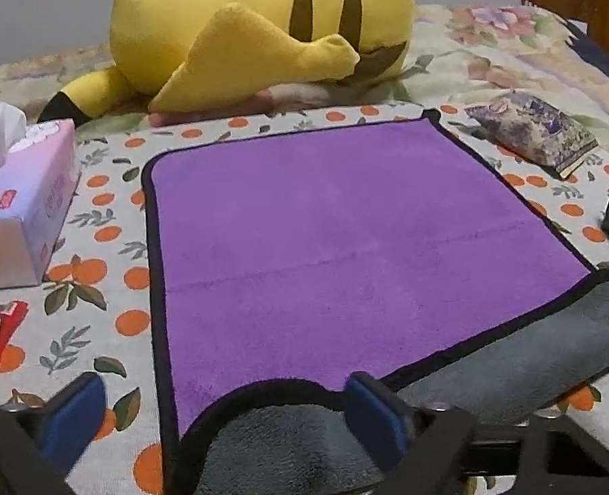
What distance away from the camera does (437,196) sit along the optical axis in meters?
0.39

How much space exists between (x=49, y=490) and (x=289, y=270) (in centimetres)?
25.7

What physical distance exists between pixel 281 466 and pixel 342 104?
52.4 centimetres

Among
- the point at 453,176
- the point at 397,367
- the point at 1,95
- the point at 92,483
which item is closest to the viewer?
the point at 92,483

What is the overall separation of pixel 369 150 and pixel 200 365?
0.900ft

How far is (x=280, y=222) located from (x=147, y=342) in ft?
0.44

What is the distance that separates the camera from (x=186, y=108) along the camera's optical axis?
54.3cm

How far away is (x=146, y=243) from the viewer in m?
0.34

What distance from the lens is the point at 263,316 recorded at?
0.28 m

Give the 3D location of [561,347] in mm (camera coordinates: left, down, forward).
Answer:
(-142, 52, 247)

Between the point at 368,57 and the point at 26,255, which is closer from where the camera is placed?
the point at 26,255

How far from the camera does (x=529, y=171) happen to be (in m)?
0.45

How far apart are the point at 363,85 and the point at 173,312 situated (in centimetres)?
45.0

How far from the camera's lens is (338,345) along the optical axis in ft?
0.88

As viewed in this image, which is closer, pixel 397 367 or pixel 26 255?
pixel 397 367

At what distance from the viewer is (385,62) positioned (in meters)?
0.60

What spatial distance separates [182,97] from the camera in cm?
52.8

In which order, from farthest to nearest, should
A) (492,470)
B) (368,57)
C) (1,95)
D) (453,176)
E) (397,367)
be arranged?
(1,95) > (368,57) > (453,176) > (397,367) > (492,470)

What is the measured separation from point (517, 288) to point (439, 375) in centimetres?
10.4

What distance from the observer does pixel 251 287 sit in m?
0.30

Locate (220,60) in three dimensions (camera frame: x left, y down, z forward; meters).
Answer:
(0.082, -0.193, 0.490)

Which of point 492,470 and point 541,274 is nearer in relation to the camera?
point 492,470

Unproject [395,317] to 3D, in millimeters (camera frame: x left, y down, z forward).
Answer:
(-52, 40, 285)
